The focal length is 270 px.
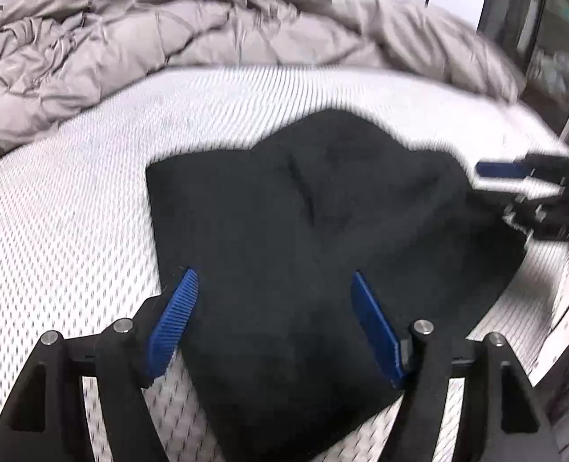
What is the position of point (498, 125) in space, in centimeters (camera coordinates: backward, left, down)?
(-52.9, -57.1, -25.7)

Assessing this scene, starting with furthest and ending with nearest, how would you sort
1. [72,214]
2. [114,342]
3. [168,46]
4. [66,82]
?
[168,46]
[66,82]
[72,214]
[114,342]

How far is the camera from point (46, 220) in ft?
0.742

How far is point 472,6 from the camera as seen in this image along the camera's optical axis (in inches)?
48.43

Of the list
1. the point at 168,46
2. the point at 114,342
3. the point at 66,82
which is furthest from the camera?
the point at 168,46

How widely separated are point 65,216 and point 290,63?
0.587 m

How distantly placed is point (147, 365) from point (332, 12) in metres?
0.822

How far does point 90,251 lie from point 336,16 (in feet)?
2.534

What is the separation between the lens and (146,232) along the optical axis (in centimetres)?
24.0

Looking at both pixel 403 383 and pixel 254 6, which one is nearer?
pixel 403 383

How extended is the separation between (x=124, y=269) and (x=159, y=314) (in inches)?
6.31

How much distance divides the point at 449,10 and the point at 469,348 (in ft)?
8.509

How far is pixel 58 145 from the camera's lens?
321 millimetres

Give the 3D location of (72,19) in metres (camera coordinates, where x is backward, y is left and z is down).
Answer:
(-0.407, 0.572, -0.551)

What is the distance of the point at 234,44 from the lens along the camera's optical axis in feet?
1.789

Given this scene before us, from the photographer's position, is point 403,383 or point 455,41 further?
point 455,41

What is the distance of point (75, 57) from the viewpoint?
0.389 meters

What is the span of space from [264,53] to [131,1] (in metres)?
0.417

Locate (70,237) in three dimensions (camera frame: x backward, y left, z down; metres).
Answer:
(-0.219, 0.214, 0.013)

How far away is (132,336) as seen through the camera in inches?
2.74

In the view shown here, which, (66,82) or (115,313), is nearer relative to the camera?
(115,313)

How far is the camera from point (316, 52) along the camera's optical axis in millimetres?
585

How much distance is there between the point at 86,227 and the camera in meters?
0.229
